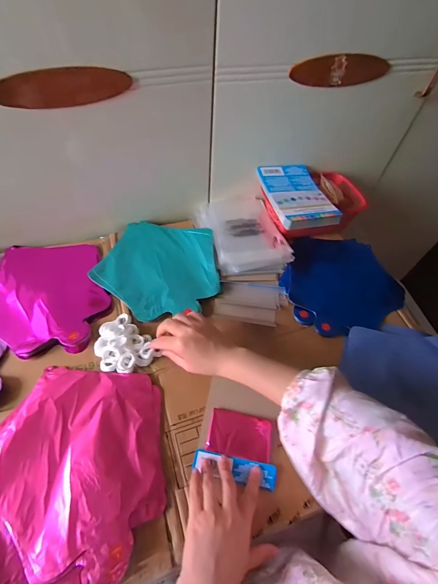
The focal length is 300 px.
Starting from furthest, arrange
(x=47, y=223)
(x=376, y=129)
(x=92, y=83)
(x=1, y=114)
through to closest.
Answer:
(x=376, y=129) → (x=47, y=223) → (x=1, y=114) → (x=92, y=83)

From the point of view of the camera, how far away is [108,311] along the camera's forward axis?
551 millimetres

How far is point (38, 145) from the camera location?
567 millimetres

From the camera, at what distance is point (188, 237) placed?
646 mm

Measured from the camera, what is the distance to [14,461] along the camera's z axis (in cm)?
40.5

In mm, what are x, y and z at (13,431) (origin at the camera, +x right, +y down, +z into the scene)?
(-289, 195, 423)

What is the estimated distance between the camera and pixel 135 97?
618 millimetres

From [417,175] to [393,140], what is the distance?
43.5 centimetres

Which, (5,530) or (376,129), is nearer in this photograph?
(5,530)

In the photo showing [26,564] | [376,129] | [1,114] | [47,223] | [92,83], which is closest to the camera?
[26,564]

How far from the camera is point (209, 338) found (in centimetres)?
43.7

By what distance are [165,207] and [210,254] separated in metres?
0.180

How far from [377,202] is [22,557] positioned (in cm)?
147.6

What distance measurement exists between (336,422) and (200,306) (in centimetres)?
29.4

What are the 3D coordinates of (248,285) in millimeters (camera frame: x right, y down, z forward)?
(58, -12, 595)

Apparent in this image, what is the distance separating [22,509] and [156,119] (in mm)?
701

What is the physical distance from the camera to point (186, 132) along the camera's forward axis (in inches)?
26.01

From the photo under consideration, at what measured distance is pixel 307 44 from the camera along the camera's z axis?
2.442ft

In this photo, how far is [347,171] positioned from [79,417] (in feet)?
2.795

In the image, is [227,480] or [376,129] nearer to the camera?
[227,480]

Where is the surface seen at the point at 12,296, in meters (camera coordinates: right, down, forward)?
(-0.375, 0.007, 0.548)

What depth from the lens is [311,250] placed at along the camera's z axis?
662 millimetres

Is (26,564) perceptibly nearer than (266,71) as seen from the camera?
Yes
